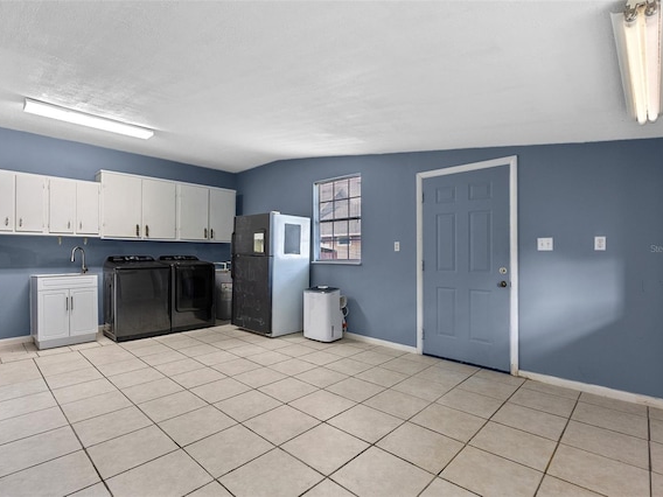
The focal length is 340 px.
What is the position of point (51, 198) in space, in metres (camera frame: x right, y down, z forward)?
(-3.65, -0.65, 4.33)

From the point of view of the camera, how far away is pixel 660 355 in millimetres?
2926

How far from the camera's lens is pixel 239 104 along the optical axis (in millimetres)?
3137

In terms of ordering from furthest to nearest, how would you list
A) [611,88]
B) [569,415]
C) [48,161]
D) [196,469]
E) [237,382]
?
[48,161] → [237,382] → [569,415] → [611,88] → [196,469]

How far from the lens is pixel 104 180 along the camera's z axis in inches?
188

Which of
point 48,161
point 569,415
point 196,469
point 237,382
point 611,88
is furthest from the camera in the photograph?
point 48,161

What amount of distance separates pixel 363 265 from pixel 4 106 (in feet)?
14.5

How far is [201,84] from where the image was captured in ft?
9.04

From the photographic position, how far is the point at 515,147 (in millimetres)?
3594

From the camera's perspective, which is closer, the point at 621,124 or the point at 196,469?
the point at 196,469

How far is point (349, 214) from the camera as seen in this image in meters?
5.05

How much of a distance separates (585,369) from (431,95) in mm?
2804

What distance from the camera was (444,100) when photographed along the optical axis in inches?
107

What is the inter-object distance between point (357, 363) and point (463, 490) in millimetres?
2065

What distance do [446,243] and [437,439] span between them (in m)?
2.26

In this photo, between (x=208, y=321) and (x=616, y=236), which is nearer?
(x=616, y=236)

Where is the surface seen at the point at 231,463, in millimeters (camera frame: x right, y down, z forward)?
(-591, 1270, 2000)

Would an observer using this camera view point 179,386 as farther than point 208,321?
No

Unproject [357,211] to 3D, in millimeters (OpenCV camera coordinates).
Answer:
(369, -528, 4952)

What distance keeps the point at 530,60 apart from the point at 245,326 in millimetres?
4575

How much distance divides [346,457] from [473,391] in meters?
1.60

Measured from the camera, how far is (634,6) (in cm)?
150

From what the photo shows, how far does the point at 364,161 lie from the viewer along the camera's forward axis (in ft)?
15.7
